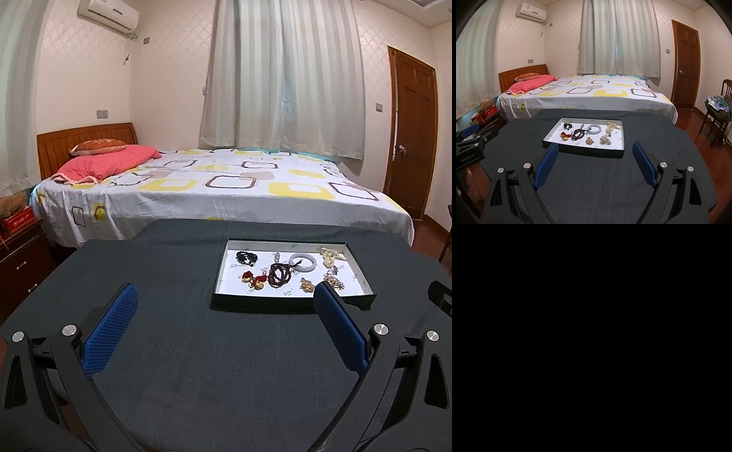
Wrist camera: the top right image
Say whether the point at (600,52) sits closer to the lens than the point at (614,143) does. (Y/N)
N

How far is the point at (560,182) from me, looking through this camera? No need to be exact.
259 mm

Could you work out the distance between the shallow dark tray at (583,151) and the point at (600,52)? No need to be exact.
1922 mm

If you measured from the camera, would the shallow dark tray at (583,151) or the point at (612,172) be closer?
the point at (612,172)

Distance from camera to the point at (665,76): does it exceed 700 mm? (Y/N)
Y

Tell me the distance from the viewpoint to the point at (623,198). No need to be exact.
211 mm

